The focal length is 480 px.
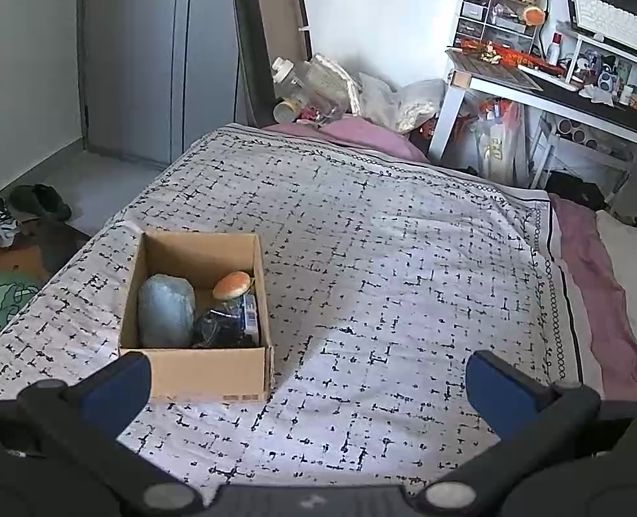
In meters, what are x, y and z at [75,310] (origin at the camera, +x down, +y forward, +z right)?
(0.071, 0.578, -0.320)

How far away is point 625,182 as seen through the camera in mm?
1195

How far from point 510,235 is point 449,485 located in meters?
0.865

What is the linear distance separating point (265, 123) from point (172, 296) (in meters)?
0.796

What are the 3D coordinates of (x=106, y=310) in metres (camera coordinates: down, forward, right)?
(0.070, 0.594, -0.281)

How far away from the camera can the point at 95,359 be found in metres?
0.532

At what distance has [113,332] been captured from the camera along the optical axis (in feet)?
1.868

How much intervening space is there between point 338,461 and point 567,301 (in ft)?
1.617

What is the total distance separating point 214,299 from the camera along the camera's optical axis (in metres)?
0.632

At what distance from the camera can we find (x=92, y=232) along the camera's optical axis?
4.793 feet

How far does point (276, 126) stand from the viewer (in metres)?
1.164

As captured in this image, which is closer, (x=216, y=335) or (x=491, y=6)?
(x=216, y=335)

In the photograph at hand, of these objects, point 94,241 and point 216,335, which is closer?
point 216,335

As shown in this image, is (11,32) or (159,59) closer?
(11,32)

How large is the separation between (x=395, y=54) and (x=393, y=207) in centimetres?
74.6

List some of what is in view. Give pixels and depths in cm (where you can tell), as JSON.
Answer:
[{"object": "bed", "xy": [380, 261], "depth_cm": 74.1}, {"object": "cardboard box", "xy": [200, 314]}]

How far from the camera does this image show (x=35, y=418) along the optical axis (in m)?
0.073

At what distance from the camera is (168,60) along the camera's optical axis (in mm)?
1593
